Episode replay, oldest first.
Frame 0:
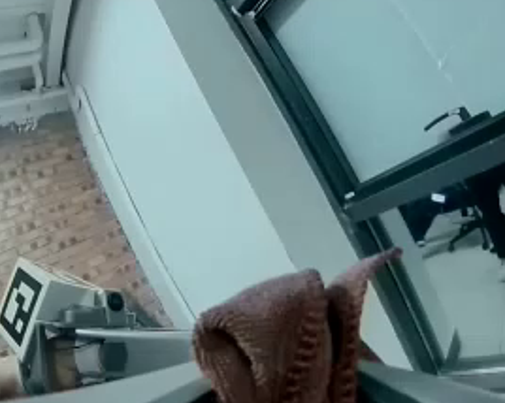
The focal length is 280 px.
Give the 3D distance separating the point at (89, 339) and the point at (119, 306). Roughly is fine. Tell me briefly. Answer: 6 cm or so.
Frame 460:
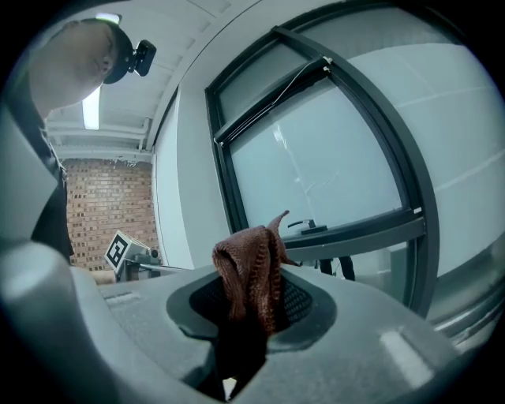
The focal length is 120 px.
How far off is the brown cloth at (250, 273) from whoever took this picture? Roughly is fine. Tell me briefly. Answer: 8 cm, roughly.
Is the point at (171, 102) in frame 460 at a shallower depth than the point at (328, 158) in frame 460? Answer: no
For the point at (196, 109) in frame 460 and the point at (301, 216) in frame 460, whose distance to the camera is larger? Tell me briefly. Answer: It's the point at (196, 109) in frame 460.
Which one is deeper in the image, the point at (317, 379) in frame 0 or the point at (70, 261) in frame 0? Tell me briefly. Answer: That would be the point at (70, 261) in frame 0.
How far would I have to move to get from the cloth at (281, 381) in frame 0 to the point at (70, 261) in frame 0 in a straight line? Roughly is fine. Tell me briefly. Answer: Straight line: 195 cm.
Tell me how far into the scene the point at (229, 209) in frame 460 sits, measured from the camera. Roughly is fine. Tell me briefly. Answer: Somewhere near 77 cm.
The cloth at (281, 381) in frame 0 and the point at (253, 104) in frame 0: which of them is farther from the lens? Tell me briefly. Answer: It would be the point at (253, 104) in frame 0.
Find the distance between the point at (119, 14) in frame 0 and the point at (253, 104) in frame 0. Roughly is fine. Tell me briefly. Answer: Roughly 78 cm in a straight line.
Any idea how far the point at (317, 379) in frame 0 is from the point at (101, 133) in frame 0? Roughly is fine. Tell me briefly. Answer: That's roughly 188 cm.
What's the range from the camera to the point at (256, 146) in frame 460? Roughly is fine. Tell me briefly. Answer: Estimated at 72 cm.
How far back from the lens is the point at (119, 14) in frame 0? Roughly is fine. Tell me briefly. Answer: 107 cm or so.
